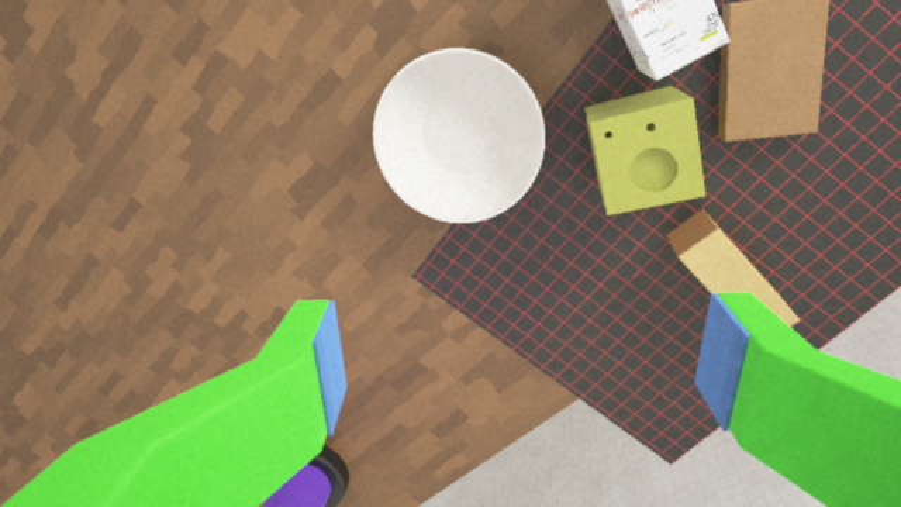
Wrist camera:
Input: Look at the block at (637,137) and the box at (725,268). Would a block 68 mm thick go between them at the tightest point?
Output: No.
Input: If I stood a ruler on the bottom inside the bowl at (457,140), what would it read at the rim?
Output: 38 mm.
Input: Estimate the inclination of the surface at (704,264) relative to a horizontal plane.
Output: 0°.
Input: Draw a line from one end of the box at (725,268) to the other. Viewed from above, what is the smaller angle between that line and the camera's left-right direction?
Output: 45°.
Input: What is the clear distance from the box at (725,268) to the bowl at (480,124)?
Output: 127 mm.
